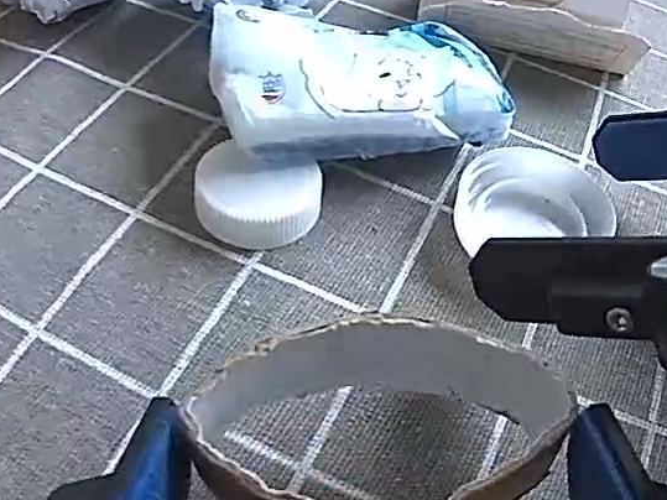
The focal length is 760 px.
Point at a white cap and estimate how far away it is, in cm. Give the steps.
Location: (249, 208)
Edge pixels: (196, 184), (318, 216)
Apparent size = √((318 - 196)² + (216 - 184)²) = 126 px
Real size ≈ 3.0 cm
Depth = focal length · real size / apparent size = 760 · 3.0 / 126 = 18.1 cm
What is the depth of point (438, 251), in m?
0.185
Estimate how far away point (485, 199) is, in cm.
19.3
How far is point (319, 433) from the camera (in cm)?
14.6
